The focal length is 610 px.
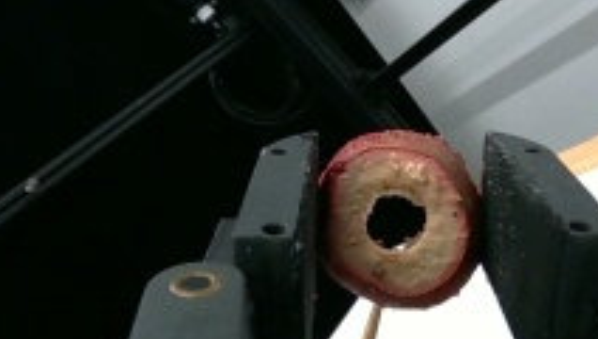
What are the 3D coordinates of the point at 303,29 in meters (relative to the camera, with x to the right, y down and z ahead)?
(0.014, -0.349, 1.525)

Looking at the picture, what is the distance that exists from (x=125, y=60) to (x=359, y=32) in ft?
2.175

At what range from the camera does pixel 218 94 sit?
149.5 cm

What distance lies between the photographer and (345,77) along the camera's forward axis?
5.061ft

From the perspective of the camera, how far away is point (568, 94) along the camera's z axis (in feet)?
5.080

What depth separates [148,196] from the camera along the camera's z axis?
53.18 inches

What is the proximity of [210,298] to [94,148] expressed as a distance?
4.212ft

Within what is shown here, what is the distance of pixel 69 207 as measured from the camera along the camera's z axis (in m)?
1.257

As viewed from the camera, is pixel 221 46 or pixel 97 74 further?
pixel 221 46

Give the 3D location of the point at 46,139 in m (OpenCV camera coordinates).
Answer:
(-0.508, -0.061, 1.286)

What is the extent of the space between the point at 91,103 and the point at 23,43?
6.99 inches

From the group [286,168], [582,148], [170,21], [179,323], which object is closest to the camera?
[179,323]

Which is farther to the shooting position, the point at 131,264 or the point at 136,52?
the point at 136,52

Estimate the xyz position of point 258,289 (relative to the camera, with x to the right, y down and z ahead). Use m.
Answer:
(-0.005, 0.015, 0.076)

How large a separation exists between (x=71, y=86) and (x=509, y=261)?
1.368 meters

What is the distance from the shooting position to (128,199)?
132.7 cm

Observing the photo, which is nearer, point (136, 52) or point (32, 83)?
point (32, 83)

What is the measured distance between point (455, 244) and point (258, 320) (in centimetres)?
3.9

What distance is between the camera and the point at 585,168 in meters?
0.449

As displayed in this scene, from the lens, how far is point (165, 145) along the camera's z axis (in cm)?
140.1

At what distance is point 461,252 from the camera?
10.0cm

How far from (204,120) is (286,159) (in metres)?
1.393

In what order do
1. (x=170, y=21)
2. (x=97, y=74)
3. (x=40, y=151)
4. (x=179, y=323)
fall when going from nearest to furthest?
1. (x=179, y=323)
2. (x=40, y=151)
3. (x=97, y=74)
4. (x=170, y=21)
